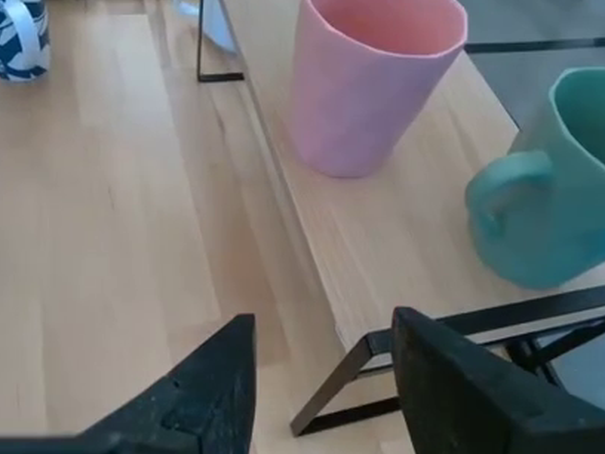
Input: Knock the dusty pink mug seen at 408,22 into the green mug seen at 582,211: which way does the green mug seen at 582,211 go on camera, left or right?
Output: right
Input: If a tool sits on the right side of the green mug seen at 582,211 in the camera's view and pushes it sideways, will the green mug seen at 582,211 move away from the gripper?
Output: no
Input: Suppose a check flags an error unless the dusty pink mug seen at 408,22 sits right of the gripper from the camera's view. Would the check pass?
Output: yes
